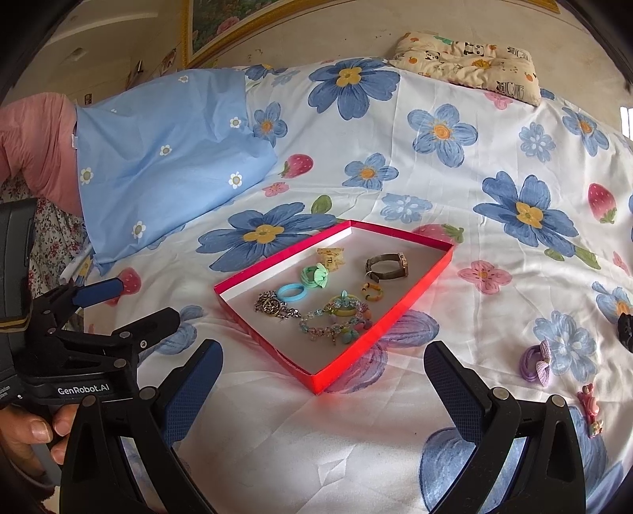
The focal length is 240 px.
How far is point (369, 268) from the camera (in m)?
0.331
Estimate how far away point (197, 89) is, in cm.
62.3
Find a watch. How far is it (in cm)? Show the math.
Position in the image: (403, 272)
Edges: (365, 271), (407, 262)
Apparent size = √((407 − 365)² + (271 − 262)²) = 43 px
Physical size ≈ 5.8 cm
Depth = focal length × physical size ÷ apparent size = 240 × 5.8 ÷ 43 = 32.4 cm
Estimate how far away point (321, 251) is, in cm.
36.3
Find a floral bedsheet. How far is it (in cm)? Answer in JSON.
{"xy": [491, 193], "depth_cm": 45.3}
